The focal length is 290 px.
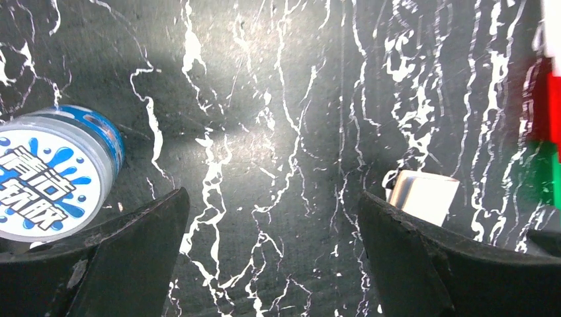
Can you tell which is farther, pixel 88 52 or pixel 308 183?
pixel 308 183

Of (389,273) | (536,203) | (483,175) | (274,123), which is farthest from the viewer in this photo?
(536,203)

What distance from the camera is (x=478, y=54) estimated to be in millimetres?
293

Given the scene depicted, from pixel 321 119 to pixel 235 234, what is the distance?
0.435 feet

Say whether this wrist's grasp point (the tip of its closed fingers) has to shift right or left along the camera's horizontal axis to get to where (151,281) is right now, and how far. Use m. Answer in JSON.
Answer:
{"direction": "left", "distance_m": 0.044}

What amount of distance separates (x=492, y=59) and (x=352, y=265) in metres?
0.272

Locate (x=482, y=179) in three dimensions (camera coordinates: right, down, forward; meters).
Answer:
(0.261, 0.024, 0.357)

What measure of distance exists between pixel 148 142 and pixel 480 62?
0.336 m

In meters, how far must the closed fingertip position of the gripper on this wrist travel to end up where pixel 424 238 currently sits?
0.080

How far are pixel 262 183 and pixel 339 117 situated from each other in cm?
9.3

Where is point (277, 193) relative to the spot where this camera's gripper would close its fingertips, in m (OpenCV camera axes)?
(0.004, 0.012, 0.119)

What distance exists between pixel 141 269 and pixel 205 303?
0.212 meters

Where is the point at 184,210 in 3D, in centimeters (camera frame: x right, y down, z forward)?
(-4.6, 2.5, 14.4)

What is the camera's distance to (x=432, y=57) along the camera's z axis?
0.277 metres

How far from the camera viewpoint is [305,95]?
248 millimetres

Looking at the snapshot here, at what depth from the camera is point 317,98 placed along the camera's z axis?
9.93 inches

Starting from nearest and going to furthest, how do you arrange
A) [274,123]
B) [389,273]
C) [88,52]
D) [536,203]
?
[389,273] → [88,52] → [274,123] → [536,203]

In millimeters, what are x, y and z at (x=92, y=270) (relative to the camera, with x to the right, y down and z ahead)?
(-47, 28, 72)

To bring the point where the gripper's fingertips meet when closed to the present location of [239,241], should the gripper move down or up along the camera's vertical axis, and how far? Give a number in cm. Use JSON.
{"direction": "down", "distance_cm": 5.8}

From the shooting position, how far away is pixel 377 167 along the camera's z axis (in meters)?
0.297

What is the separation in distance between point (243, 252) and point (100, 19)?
22.1 centimetres

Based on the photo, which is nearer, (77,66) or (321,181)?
(77,66)

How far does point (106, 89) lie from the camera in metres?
0.200

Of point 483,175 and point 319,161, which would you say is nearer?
point 319,161

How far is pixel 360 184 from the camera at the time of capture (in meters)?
0.297

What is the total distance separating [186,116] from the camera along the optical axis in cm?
22.2

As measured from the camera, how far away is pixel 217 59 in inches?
8.53
